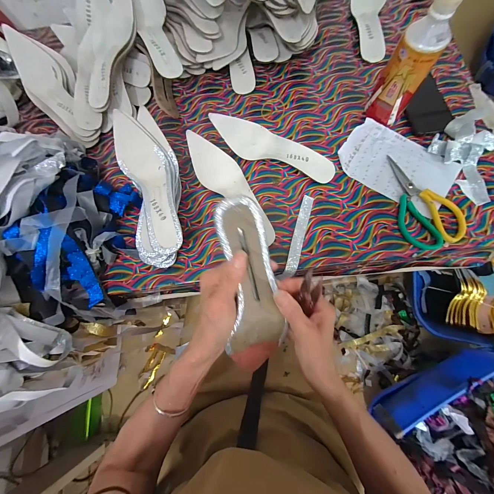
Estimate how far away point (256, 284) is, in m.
0.259
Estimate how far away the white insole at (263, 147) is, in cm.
43.7
